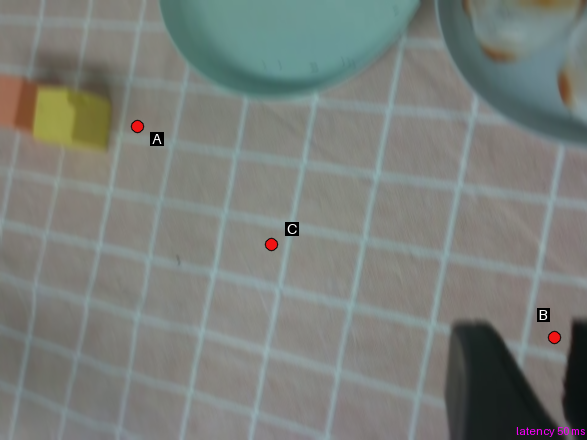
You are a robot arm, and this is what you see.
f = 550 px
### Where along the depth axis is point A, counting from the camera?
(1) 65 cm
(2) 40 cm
2

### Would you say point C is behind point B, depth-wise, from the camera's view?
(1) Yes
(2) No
1

